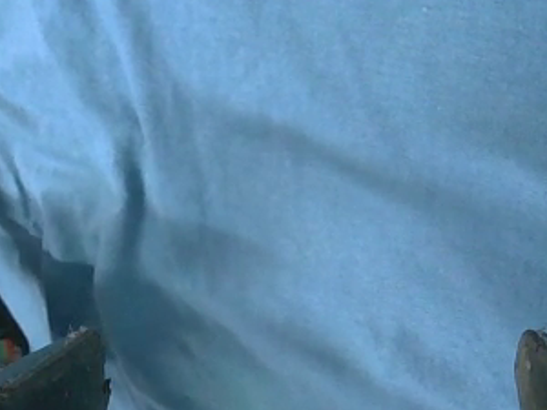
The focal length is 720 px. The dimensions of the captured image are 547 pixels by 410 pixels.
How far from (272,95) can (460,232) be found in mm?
70

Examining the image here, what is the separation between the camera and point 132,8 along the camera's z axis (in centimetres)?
24.6

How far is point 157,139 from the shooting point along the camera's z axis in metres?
0.258

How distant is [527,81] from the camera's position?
16.5 centimetres

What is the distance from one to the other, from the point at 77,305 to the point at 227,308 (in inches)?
4.18

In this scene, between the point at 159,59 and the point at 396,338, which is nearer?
the point at 396,338

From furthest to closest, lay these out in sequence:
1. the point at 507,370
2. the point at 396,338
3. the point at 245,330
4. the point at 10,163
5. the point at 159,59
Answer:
the point at 10,163
the point at 245,330
the point at 159,59
the point at 396,338
the point at 507,370

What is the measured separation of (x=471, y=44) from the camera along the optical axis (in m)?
0.171

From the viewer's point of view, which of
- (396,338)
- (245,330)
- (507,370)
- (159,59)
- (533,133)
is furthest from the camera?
(245,330)

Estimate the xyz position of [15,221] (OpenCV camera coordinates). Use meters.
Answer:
(-0.124, 0.009, 0.358)

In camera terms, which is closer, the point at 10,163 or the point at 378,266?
the point at 378,266

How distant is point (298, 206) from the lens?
22.9 centimetres

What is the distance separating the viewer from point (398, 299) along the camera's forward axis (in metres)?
0.215

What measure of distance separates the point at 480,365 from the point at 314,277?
2.43 inches

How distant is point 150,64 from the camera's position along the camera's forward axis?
0.819 ft

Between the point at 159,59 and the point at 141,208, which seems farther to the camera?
the point at 141,208

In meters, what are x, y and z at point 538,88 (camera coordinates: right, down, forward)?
(0.061, -0.027, 0.163)

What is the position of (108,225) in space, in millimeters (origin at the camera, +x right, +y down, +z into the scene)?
(-67, 9, 302)

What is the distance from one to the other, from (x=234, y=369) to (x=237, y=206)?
75mm

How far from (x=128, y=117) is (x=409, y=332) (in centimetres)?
12.8

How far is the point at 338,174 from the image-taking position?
21.3 centimetres

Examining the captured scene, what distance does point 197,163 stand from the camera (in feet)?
0.831

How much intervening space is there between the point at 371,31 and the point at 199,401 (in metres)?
0.190
